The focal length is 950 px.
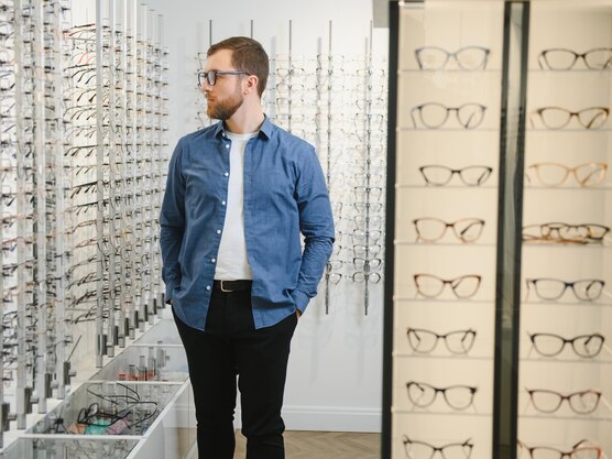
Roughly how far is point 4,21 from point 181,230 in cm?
93

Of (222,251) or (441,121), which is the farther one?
(222,251)

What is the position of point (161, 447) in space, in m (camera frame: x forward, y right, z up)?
(3.94, -0.60, -0.91)

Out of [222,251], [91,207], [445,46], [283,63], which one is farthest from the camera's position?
[283,63]

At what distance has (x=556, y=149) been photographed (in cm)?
264

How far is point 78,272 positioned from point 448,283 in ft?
5.96

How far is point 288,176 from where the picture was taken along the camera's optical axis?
10.7 ft

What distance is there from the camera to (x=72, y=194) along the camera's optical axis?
12.5 ft

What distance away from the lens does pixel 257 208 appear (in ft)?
10.5

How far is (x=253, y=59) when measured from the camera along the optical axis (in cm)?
327

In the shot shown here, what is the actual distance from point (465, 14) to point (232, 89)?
930 millimetres

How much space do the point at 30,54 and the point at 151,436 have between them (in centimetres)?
155

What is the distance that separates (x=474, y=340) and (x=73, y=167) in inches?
74.5

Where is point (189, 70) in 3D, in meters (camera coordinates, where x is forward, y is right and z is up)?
(5.56, -0.68, 0.93)

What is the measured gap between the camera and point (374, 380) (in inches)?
224

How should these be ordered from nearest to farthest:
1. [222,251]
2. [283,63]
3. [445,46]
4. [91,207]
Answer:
1. [445,46]
2. [222,251]
3. [91,207]
4. [283,63]

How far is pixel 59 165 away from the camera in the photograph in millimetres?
3603

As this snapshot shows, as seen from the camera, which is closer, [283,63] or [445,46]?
[445,46]

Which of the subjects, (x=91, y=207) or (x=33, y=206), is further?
(x=91, y=207)

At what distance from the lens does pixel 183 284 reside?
3232mm

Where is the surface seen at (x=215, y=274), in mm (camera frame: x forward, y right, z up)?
(3157, -303, -151)

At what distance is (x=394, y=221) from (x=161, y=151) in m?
2.86

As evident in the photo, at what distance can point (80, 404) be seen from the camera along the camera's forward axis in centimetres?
392
